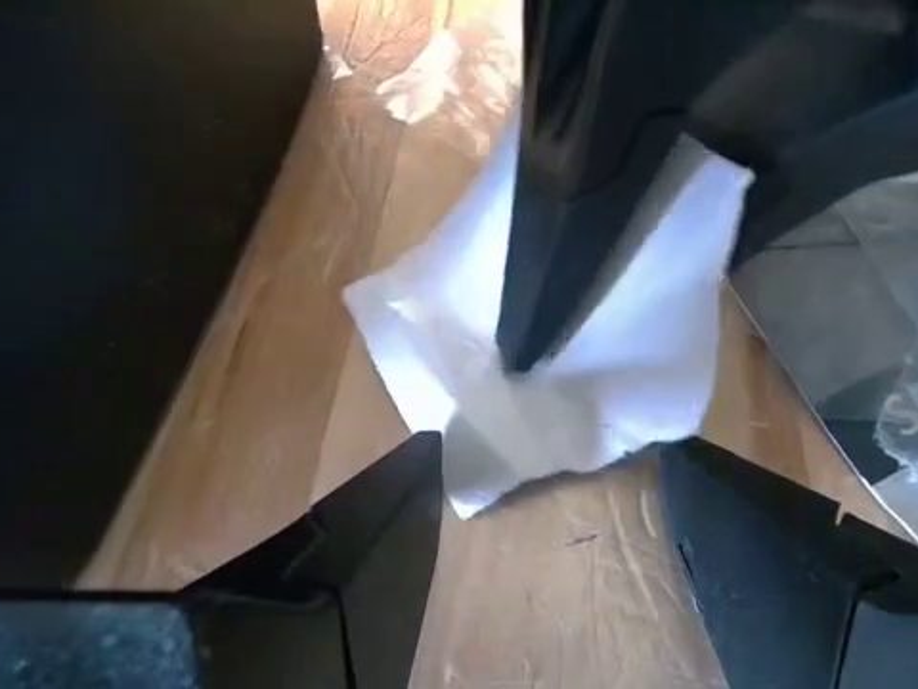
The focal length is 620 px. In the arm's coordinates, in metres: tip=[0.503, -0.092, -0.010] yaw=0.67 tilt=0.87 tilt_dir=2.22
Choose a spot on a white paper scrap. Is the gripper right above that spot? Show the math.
White paper scrap: pixel (653, 345)
Going straight down, the gripper lands at: (551, 457)
Gap right in the picture ~ 0.018 m
Gap up in the picture ~ 0.018 m
Picture right, in the arm's axes = (cos(yaw), sin(yaw)) = (cos(0.67), sin(0.67)) = (0.784, 0.621)
Picture up, in the arm's axes = (-sin(yaw), cos(yaw)) = (-0.621, 0.784)
Move = gap right * picture right + gap up * picture up = 0.018 * (0.784, 0.621) + 0.018 * (-0.621, 0.784) = (0.003, 0.025) m
Target = tip + move = (0.503, -0.092) + (0.003, 0.025) = (0.506, -0.067) m
Distance to move = sqrt(0.003**2 + 0.025**2) = 0.025 m
Lined up (within 0.02 m)? 0.025 >= 0.02, so no
